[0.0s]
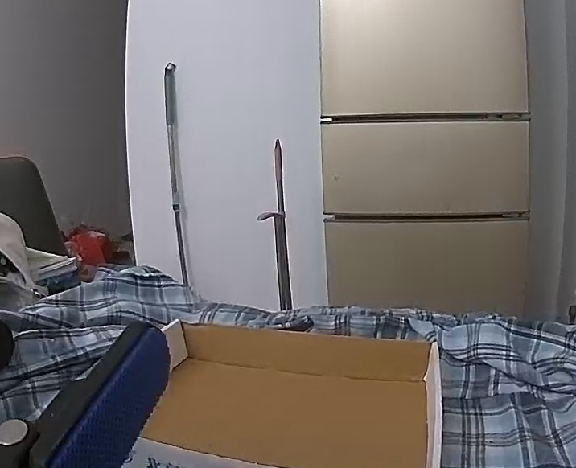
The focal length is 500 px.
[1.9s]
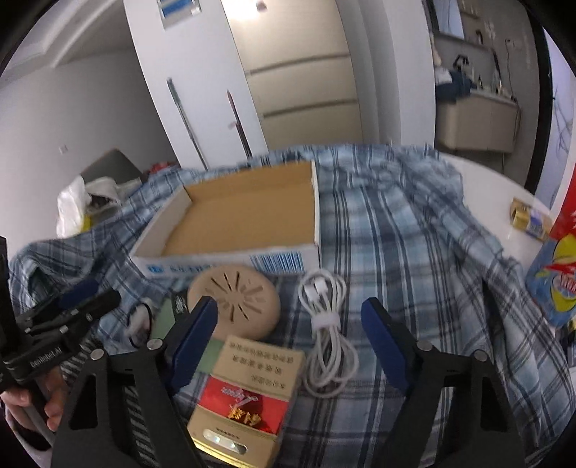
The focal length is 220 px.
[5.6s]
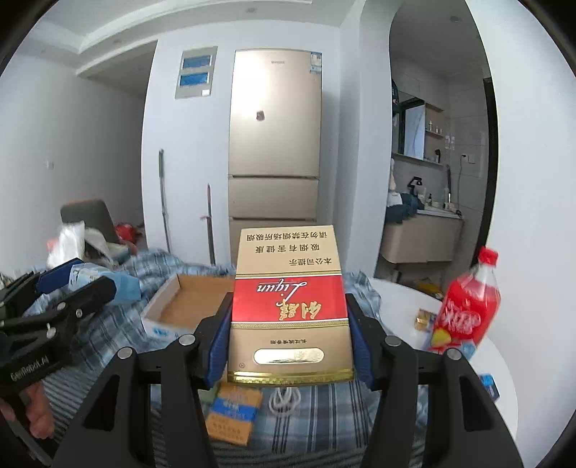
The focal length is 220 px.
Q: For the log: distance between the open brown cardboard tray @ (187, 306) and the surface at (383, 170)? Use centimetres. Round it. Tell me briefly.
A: About 135 cm.
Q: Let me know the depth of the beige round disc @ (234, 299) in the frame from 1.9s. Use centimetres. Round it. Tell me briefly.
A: 18 cm, roughly.
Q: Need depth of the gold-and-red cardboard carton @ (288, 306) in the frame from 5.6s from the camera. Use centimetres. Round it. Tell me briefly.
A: Around 10 cm.
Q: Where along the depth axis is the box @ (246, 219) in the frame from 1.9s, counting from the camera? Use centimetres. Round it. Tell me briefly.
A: The camera is 31 cm from the box @ (246, 219) in the frame from 1.9s.
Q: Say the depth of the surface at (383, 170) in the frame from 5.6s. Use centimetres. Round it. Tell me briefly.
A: It's roughly 130 cm from the lens.
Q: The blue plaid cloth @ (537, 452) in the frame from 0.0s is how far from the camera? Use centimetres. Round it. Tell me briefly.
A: Looks like 28 cm.
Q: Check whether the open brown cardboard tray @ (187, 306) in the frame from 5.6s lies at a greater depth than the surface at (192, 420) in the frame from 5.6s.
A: Yes.
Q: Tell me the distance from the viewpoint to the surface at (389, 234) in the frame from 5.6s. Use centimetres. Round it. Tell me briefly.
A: I'd say 149 cm.
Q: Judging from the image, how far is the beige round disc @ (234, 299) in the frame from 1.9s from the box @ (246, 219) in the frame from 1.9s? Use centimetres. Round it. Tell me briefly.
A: I get 15 cm.
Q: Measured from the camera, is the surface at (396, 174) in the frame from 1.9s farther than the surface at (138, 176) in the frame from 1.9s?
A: No.
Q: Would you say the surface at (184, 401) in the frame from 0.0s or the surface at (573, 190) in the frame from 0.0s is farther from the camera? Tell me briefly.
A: That would be the surface at (573, 190) in the frame from 0.0s.
